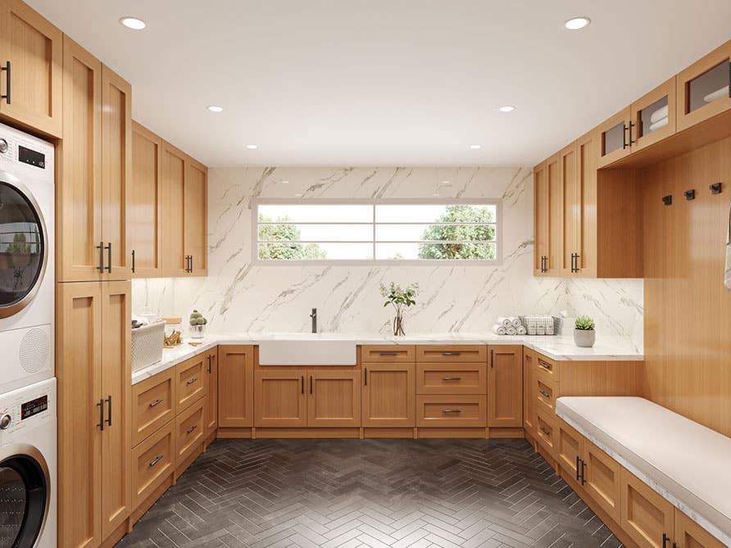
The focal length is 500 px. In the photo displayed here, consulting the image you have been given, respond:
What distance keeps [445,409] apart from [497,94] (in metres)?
2.66

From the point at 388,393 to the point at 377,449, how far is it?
1.58 feet

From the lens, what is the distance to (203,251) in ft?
16.0

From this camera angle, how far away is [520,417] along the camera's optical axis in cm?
433

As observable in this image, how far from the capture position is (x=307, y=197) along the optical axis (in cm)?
498

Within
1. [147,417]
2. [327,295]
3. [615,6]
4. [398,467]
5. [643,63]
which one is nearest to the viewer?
[615,6]

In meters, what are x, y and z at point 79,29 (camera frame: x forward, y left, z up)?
(2.16, 1.23, 1.05)

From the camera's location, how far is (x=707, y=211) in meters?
2.88

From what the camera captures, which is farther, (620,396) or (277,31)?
(620,396)

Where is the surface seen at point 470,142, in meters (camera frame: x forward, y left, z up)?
(3.99, -0.85, 1.06)

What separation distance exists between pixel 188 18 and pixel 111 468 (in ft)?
7.20

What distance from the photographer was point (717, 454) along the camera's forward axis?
7.80 feet

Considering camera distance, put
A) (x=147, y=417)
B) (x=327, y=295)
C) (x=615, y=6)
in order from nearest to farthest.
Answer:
(x=615, y=6)
(x=147, y=417)
(x=327, y=295)

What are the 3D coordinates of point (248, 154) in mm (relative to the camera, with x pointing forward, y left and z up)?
(4421, 1034, 1061)

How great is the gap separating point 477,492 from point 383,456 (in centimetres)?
89

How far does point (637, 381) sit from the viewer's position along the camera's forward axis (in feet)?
11.6

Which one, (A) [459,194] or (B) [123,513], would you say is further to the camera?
(A) [459,194]

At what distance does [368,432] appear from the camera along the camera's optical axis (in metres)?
4.38

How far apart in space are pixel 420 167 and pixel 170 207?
7.83ft

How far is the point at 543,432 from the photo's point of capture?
12.8 ft

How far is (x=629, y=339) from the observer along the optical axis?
385cm

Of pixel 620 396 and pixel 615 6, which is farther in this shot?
pixel 620 396

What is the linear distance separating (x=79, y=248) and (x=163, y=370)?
3.95 feet
